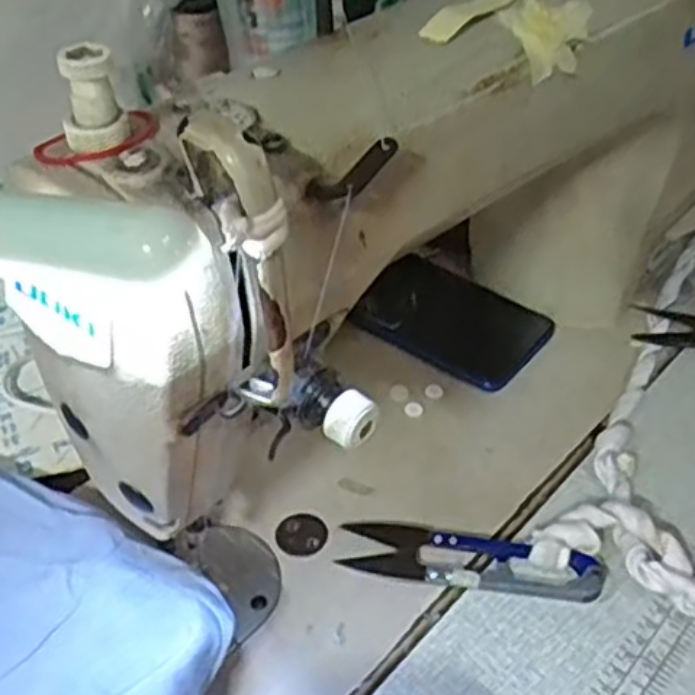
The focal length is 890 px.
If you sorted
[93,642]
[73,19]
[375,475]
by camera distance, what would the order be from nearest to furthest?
[93,642] < [375,475] < [73,19]

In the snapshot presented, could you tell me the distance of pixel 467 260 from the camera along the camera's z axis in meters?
0.581

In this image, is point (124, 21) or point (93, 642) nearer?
point (93, 642)

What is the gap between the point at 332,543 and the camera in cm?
42.3

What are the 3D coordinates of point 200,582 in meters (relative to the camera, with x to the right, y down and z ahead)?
(-0.060, 0.096, 0.367)

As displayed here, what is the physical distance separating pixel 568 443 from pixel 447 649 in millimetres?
144

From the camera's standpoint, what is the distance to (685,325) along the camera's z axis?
538mm

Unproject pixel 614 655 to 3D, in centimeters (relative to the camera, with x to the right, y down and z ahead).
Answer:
(11.5, 13.2, 38.4)

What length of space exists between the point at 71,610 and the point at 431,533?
16.2 centimetres

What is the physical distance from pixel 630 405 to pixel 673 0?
211 mm

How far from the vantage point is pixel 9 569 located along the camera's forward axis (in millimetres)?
394

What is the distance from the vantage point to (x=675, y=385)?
0.504 meters

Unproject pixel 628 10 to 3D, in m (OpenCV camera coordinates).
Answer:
(0.125, -0.150, 0.387)

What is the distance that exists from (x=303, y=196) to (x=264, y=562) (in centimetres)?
20.5

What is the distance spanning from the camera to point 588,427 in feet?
1.593

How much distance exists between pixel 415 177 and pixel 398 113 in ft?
0.078

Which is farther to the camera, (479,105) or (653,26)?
(653,26)

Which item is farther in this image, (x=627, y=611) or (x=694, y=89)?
(x=694, y=89)

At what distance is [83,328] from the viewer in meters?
0.267

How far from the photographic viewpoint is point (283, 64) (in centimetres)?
31.6

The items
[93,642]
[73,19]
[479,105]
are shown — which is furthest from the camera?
[73,19]

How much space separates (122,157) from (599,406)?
1.079 ft

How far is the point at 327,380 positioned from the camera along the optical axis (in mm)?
324
